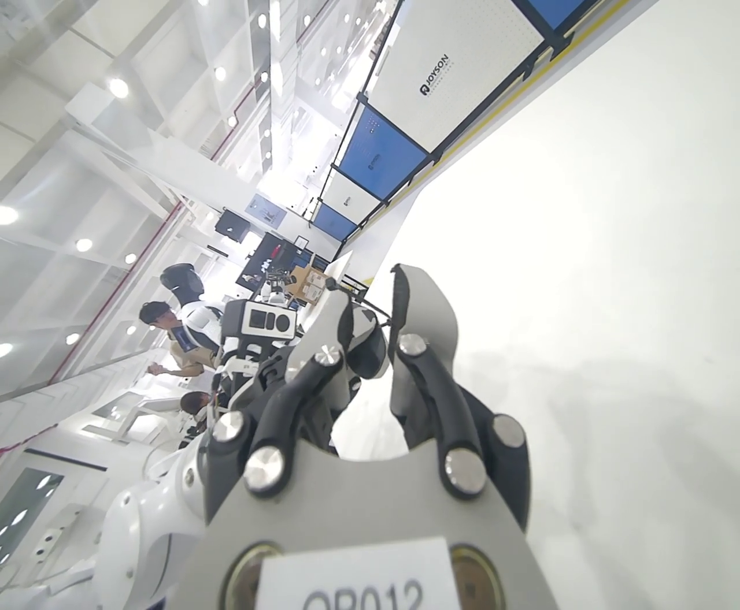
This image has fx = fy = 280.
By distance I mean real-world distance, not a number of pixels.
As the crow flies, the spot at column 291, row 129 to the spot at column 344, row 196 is 318.0 centimeters.
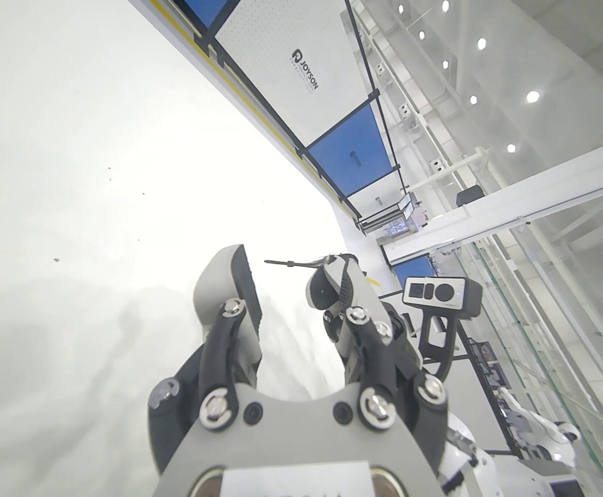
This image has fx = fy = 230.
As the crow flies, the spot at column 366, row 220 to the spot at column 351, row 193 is 74.9 centimeters.
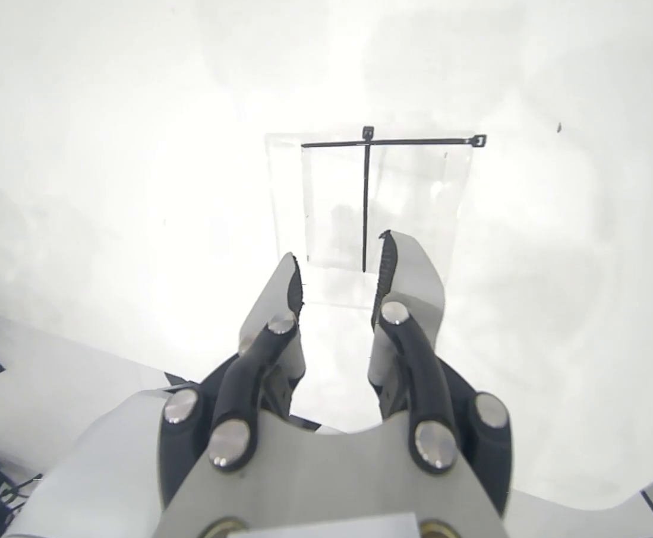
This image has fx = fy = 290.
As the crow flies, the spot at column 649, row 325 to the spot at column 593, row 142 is 11.9 centimeters.
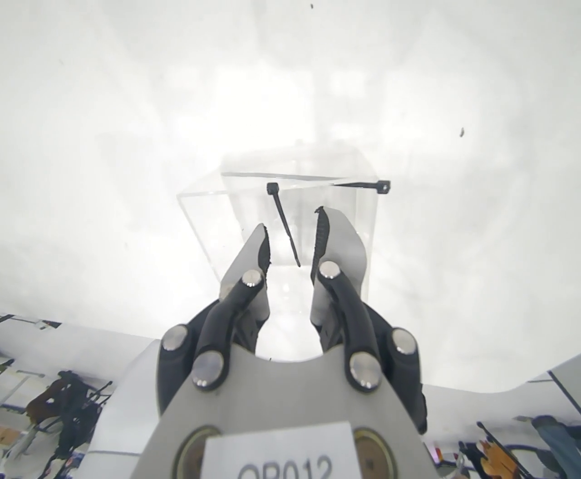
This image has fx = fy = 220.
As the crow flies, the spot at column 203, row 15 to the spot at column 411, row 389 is 16.4 centimeters.
